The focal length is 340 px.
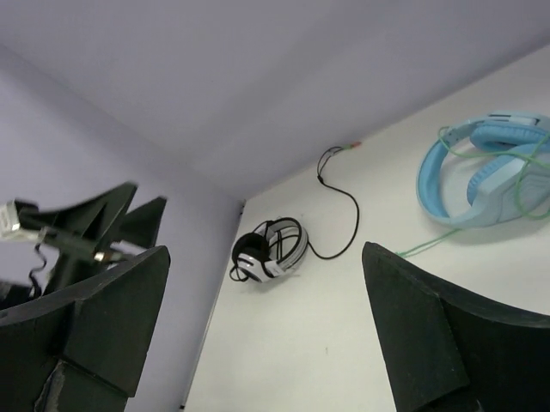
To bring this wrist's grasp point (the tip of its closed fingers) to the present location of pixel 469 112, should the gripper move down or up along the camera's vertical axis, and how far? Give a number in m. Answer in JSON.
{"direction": "up", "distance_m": 0.205}

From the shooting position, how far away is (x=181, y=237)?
1.03 meters

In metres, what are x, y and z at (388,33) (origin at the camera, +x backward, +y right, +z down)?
(-0.648, 0.216, -0.339)

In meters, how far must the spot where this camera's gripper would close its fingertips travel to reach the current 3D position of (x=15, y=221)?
0.35

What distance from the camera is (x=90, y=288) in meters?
0.10

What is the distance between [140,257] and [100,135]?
0.97m

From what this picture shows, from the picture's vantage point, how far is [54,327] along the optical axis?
7.4 centimetres

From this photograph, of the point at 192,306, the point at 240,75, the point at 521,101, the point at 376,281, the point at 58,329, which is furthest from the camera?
the point at 192,306

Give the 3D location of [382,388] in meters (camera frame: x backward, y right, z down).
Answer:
(-0.494, 0.156, 0.264)

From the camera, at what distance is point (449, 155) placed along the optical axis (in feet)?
2.06

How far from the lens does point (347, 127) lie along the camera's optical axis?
2.801 feet

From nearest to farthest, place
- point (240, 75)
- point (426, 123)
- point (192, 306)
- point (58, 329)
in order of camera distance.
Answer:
point (58, 329)
point (426, 123)
point (240, 75)
point (192, 306)

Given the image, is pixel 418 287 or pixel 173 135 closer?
pixel 418 287

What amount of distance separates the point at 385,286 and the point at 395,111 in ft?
2.46

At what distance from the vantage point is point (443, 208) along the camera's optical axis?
1.830ft

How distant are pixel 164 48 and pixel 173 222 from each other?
1.602ft

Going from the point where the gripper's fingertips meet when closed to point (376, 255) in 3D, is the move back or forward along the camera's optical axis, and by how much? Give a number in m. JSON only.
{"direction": "back", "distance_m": 0.018}

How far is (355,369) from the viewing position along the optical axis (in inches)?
21.32

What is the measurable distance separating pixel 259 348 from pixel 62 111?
2.642ft

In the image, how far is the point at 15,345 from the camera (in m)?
0.06

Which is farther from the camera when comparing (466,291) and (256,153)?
(256,153)

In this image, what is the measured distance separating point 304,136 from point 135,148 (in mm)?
514

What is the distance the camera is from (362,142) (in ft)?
2.81

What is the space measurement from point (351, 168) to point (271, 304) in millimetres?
376

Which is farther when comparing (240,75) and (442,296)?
(240,75)

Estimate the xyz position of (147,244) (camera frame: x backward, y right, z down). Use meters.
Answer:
(-0.461, -0.176, 0.048)

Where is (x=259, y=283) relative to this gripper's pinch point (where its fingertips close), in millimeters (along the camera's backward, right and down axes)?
(-712, -39, 170)
